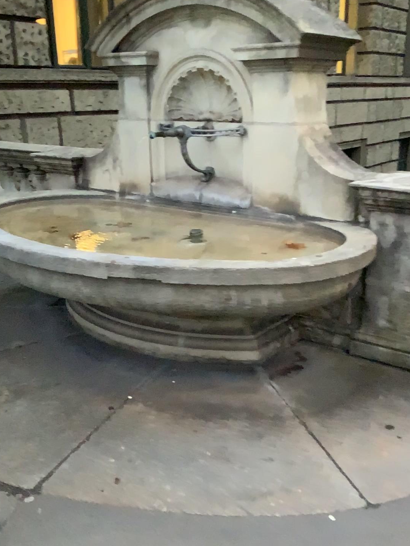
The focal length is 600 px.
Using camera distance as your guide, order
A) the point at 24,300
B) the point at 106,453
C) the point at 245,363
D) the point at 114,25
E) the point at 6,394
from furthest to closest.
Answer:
1. the point at 24,300
2. the point at 114,25
3. the point at 245,363
4. the point at 6,394
5. the point at 106,453

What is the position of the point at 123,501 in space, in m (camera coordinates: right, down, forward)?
(-0.33, 0.91, 2.39)

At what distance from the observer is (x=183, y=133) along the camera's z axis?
163 inches

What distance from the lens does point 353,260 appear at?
116 inches

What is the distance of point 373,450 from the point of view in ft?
8.80

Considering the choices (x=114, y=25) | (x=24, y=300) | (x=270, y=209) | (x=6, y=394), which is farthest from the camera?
(x=24, y=300)

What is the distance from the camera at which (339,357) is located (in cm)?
361

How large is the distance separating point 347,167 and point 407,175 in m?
0.35

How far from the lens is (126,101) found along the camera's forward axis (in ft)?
14.7

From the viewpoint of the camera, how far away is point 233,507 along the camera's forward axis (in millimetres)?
2342

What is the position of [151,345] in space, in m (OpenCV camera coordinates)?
(-0.32, 0.44, 3.64)

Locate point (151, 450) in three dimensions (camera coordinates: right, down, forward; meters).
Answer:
(-0.24, 0.81, 2.72)

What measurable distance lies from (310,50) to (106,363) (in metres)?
2.22

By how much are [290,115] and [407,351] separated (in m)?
1.56

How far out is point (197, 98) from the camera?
417 cm

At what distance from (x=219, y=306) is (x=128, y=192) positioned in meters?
2.04

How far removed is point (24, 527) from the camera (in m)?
2.26

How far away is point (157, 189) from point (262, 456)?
240 cm

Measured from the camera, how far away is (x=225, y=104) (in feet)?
13.2

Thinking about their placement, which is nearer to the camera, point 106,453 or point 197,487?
point 197,487

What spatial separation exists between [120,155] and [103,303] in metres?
1.84

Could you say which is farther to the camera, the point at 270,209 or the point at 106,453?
the point at 270,209

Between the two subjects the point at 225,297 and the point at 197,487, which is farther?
the point at 225,297
